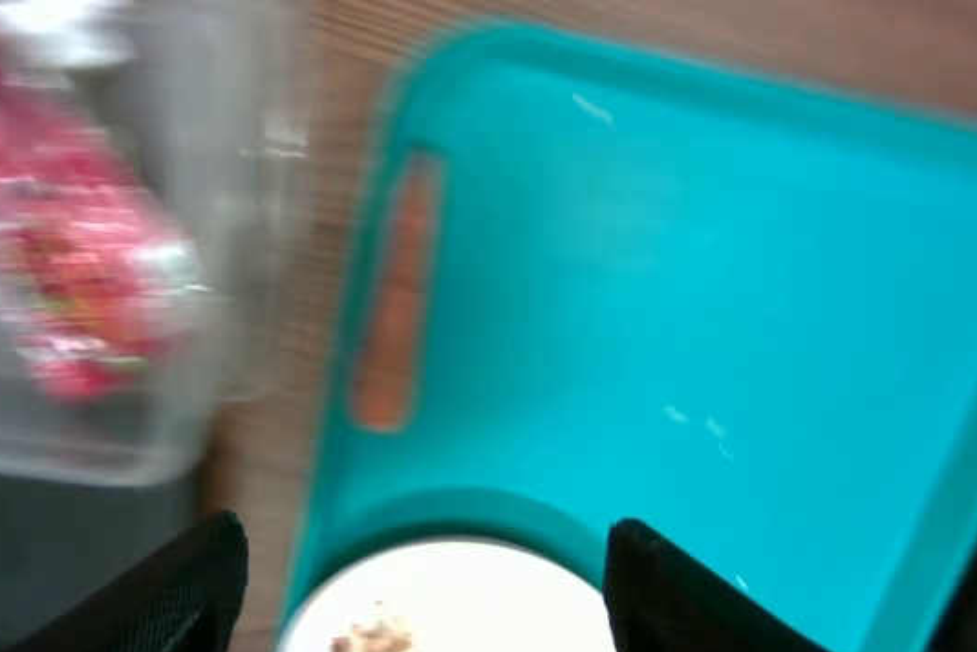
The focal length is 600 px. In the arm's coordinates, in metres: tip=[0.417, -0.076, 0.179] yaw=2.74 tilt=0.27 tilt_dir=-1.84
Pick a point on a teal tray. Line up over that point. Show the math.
Teal tray: at (716, 358)
Spot straight below the gripper: (441, 329)
Offset right in the image: about 0.127 m
Offset up in the image: about -0.011 m
Image right, in the arm's axes = (cos(yaw), sin(yaw)) = (cos(2.74), sin(2.74)) = (-0.920, 0.391)
Image up, in the arm's axes = (-sin(yaw), cos(yaw)) = (-0.391, -0.920)
Move = offset right * image right + offset up * image up = 0.127 * (-0.920, 0.391) + (-0.011) * (-0.391, -0.920) = (-0.113, 0.060) m
Target = tip + move = (0.417, -0.076) + (-0.113, 0.060) = (0.304, -0.016) m
Distance to move = sqrt((-0.113)^2 + 0.060^2) = 0.128 m
Lined up before moving (within 0.02 m)? 0.128 >= 0.02, so no
